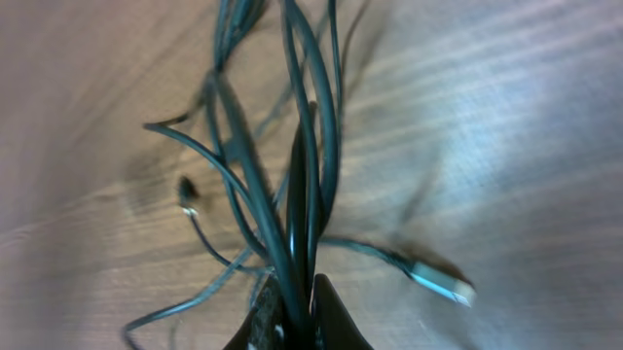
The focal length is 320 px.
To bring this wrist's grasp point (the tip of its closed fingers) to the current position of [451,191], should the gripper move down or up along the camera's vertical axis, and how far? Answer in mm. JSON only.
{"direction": "up", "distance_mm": 26}

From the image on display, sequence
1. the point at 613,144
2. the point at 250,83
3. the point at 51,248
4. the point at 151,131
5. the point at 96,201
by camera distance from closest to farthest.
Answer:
the point at 613,144
the point at 250,83
the point at 151,131
the point at 96,201
the point at 51,248

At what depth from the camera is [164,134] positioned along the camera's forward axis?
26.2cm

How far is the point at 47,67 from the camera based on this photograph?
366 millimetres

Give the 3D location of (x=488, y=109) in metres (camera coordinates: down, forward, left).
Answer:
(-0.030, 0.146, -0.084)

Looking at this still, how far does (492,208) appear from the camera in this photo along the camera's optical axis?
0.479 feet

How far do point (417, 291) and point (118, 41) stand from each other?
327 mm

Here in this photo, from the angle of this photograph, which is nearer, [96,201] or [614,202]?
[614,202]

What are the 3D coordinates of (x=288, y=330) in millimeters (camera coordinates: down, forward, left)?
(32, 64, 4)

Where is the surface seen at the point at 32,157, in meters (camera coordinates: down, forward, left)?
(-0.020, 0.389, 0.343)

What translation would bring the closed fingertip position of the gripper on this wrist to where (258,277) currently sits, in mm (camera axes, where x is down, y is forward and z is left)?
(36, 120, 34)

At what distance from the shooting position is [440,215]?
15.7 centimetres

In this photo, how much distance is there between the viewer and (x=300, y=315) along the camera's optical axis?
6.9 centimetres

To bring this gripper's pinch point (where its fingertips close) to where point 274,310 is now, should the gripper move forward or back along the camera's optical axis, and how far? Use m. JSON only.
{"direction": "back", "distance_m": 0.025}

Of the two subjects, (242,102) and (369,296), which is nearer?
(369,296)

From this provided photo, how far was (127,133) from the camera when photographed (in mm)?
288

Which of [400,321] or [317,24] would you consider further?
[317,24]

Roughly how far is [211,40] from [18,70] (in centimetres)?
35.0

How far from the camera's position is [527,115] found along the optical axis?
13.8 centimetres

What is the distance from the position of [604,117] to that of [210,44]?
232mm

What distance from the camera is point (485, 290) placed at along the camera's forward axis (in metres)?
0.15

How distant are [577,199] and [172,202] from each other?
0.26 m

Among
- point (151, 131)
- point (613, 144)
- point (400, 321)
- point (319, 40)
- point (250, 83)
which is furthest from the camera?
point (151, 131)

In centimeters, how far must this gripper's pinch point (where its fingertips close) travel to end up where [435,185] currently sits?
9.4

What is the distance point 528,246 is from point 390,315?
7.6 centimetres

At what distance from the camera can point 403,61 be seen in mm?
165

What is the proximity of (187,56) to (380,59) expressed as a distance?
15.7cm
